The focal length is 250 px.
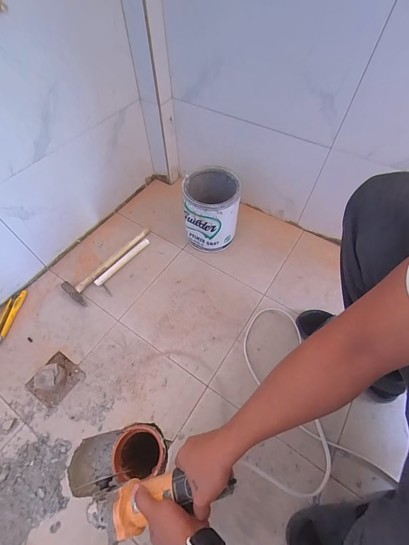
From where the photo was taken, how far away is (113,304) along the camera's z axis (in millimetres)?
759

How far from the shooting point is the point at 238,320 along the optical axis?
0.72 meters

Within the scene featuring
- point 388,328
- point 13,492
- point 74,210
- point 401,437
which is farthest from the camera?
point 74,210

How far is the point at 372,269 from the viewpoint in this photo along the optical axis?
0.39m

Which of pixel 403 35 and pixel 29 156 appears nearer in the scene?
pixel 403 35

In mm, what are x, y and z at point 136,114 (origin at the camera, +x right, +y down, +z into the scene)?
(-239, -555, 891)

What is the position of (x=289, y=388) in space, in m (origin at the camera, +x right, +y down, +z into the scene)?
(0.115, 0.158, 0.344)

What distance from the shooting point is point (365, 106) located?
1.734ft

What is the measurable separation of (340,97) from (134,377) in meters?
0.81

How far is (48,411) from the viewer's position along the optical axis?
23.87 inches

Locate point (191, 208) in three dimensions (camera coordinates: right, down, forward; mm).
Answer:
(-37, -181, 716)

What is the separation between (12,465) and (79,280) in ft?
1.56

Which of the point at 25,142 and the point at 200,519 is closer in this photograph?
the point at 200,519

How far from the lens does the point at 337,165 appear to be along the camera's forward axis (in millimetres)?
679

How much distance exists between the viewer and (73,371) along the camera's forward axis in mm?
656

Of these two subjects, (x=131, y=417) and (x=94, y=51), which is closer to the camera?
(x=131, y=417)

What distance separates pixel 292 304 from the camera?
73.8 centimetres

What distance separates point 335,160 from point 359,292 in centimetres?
41.8

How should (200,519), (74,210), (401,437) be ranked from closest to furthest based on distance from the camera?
(200,519)
(401,437)
(74,210)

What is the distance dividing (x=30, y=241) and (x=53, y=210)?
0.374ft

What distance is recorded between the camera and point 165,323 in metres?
0.71

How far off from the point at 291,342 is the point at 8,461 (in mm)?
705

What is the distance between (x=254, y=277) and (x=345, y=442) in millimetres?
458
